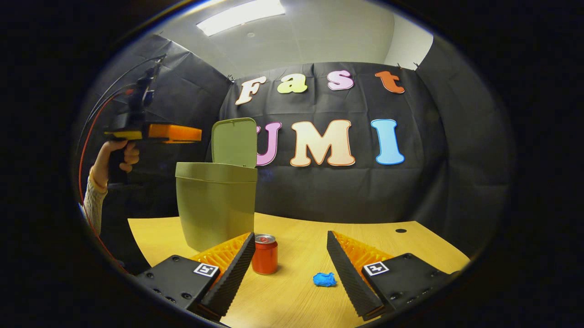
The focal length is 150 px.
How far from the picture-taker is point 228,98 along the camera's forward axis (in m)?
1.185

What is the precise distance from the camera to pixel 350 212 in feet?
2.234

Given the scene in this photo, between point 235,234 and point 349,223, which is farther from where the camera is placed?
point 349,223

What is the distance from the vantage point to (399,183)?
617 millimetres

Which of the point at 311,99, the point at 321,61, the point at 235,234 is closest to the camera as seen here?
the point at 235,234

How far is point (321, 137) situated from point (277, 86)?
0.685 metres

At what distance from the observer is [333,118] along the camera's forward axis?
82.8cm

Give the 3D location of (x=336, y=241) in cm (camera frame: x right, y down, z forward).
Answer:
(4.2, 7.9, 11.7)

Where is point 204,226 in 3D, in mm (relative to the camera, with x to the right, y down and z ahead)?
(-214, 160, 279)

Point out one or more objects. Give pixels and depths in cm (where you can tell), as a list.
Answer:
- blue crumpled paper (324, 279)
- green garbage bin (215, 205): 28.2 cm
- red pop can (264, 253): 25.6 cm
- wooden desk (301, 232): 55.5 cm

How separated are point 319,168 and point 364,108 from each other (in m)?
0.545

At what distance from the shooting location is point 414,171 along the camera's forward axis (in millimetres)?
591

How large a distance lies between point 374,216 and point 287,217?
48.4 centimetres

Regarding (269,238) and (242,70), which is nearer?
(269,238)

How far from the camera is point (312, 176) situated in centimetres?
78.3

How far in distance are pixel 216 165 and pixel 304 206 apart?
585 mm

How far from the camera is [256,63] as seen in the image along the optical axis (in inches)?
53.32

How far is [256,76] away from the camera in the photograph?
46.03 inches
